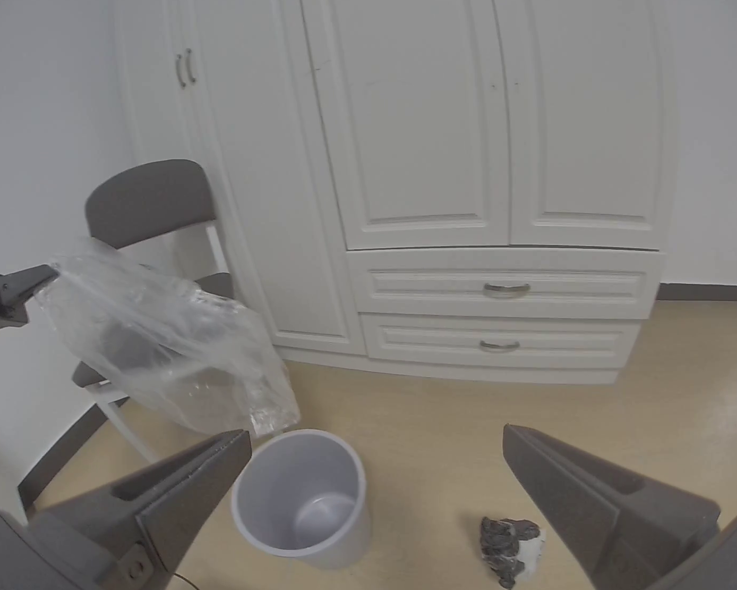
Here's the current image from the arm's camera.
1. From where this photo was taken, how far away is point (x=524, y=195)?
Point (x=524, y=195) sits about 51.6cm away.
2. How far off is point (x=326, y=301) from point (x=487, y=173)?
approx 55.1cm
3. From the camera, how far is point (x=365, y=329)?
It's about 82.8cm away.
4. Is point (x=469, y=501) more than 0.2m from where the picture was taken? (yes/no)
yes
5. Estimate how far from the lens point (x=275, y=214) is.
Looks like 72.5cm.
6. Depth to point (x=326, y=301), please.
Looks like 82.1cm.
